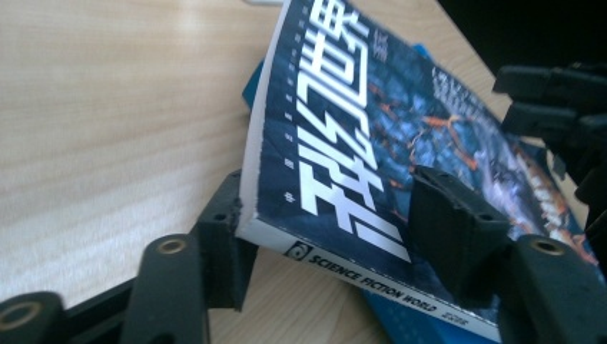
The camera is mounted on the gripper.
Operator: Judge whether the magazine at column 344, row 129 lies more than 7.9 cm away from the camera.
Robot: Yes.
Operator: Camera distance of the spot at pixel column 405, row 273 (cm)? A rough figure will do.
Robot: 9 cm.
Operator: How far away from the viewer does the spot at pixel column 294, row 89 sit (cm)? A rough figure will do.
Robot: 11 cm.
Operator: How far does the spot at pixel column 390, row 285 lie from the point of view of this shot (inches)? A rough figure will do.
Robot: 3 in.
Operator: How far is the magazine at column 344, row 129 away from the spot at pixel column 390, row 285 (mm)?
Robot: 66 mm.
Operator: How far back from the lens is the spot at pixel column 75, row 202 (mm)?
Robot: 121 mm.
